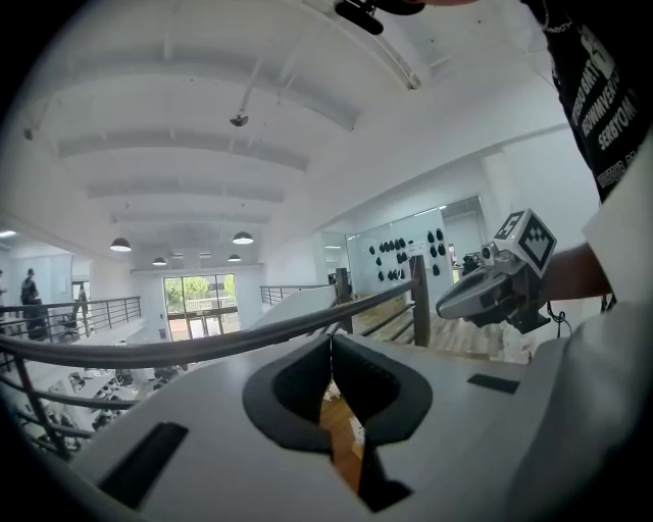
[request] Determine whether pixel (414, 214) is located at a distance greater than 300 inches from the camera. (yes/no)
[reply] No
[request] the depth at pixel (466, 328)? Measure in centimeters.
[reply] I'd say 195.8 centimeters.
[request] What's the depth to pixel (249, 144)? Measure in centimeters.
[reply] The camera is 242.1 centimeters from pixel (249, 144).
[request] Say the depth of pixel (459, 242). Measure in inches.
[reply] Its depth is about 203.5 inches.
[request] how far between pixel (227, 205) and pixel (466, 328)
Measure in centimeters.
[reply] Just about 648.2 centimeters.
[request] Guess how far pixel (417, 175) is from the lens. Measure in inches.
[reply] It's roughly 62.6 inches from the lens.
